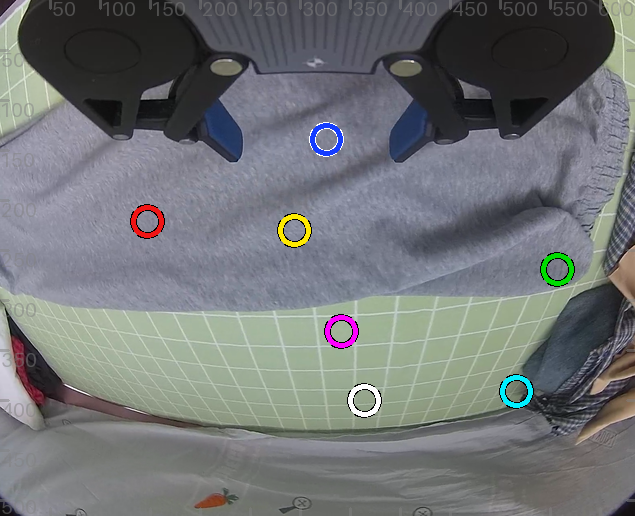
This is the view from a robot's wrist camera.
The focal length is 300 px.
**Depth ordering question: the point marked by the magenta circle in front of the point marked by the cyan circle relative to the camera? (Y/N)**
Y

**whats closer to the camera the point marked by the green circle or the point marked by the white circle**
point marked by the green circle

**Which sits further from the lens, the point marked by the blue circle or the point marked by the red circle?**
point marked by the red circle

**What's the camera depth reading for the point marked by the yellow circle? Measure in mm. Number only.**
212

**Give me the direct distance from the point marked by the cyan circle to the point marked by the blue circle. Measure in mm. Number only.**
499

